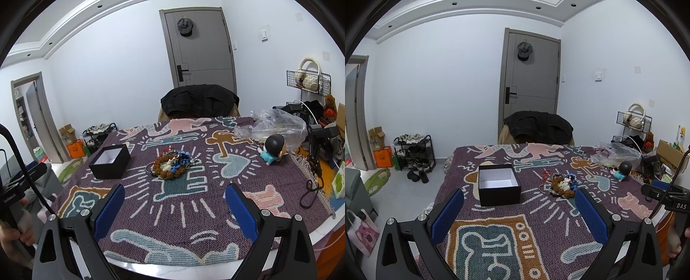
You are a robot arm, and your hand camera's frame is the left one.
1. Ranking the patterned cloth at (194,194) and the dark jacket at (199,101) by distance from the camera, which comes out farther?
the dark jacket
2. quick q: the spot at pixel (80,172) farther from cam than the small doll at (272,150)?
yep
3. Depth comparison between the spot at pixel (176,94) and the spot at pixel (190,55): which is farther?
the spot at pixel (190,55)
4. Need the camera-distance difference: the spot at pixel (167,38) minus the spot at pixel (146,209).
roughly 41 in
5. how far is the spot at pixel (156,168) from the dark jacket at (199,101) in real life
roughly 23 in
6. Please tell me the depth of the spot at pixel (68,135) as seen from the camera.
roughly 77 in
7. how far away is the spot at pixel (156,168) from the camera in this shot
roughly 14 in
